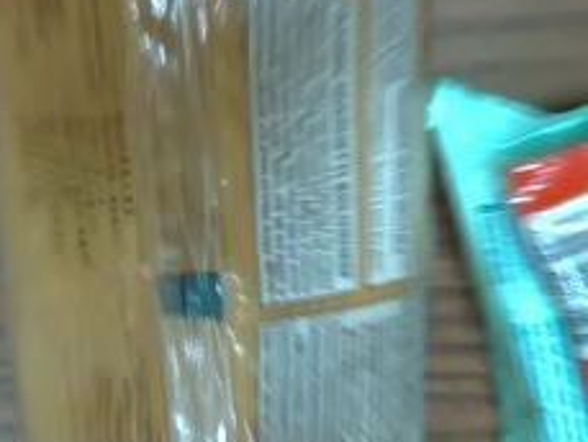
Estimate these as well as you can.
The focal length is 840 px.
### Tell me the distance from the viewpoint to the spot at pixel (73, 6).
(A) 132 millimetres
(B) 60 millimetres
A

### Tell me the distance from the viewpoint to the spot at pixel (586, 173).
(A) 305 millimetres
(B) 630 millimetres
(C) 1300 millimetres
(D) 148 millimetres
D

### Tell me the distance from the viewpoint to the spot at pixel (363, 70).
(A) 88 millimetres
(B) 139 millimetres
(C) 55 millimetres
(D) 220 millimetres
B

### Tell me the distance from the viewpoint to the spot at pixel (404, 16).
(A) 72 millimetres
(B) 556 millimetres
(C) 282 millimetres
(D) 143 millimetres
D

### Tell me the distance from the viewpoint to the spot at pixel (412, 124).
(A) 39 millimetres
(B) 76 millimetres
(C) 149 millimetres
C

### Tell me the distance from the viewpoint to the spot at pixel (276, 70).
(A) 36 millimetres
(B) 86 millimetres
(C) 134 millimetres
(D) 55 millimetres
C

